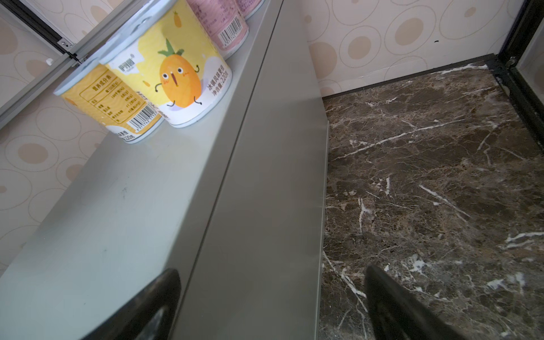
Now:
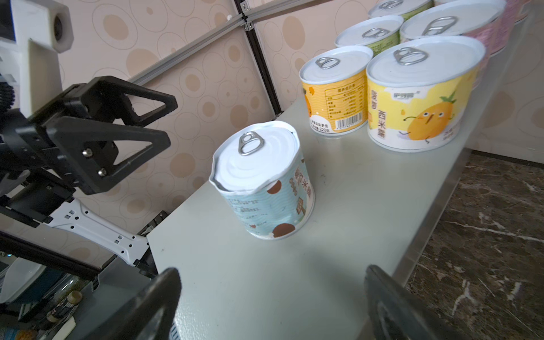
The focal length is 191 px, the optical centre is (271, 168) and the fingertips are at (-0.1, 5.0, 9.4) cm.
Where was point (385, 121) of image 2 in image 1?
[150, 100]
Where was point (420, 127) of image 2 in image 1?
[176, 91]
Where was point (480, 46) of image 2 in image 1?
out of view
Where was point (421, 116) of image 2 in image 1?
[164, 80]
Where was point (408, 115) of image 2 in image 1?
[154, 84]
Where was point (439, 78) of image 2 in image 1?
[140, 34]
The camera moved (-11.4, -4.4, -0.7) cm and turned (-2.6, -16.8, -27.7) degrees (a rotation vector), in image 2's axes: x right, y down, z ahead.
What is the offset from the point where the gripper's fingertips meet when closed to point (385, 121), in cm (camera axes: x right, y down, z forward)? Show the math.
In image 1: (150, 100)
Lens distortion: small
Corrected for the turn = (150, 100) rotated by (2.6, 16.8, 27.7) degrees = (256, 65)
Shift in x = 256 − 385 = -129 px
Pixels from centre = 256 − 271 = -15 px
Depth = (focal length × move right − pixels from centre × move ahead) / shift = (191 × (-11.4) − (-15) × (-0.7)) / (-129) = (-2177.4 − 10.5) / (-129) = -2187.9 / (-129) = 17.0 cm
Right of the camera ≈ 10.2 cm
Down from the camera ≈ -3.9 cm
Offset = (right, down, depth) − fingertips = (10.2, -3.9, 17.0) − (-0.1, 5.0, 9.4) = (10.3, -8.9, 7.6) cm
Would closing now pinch that exact spot? no
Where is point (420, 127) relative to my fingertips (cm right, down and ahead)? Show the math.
In image 1: (176, 91)
Lens distortion: small
Corrected for the turn = (176, 91) rotated by (2.6, 16.8, 27.7) degrees = (280, 65)
Shift in x = 280 − 420 = -140 px
Pixels from centre = 280 − 271 = 9 px
Depth = (focal length × move right − pixels from centre × move ahead) / shift = (191 × (-11.4) − 9 × (-0.7)) / (-140) = (-2177.4 − (-6.3)) / (-140) = -2171.1 / (-140) = 15.5 cm
Right of the camera ≈ 12.2 cm
Down from the camera ≈ -3.2 cm
Offset = (right, down, depth) − fingertips = (12.2, -3.2, 15.5) − (-0.1, 5.0, 9.4) = (12.3, -8.2, 6.1) cm
Would closing now pinch that exact spot? no
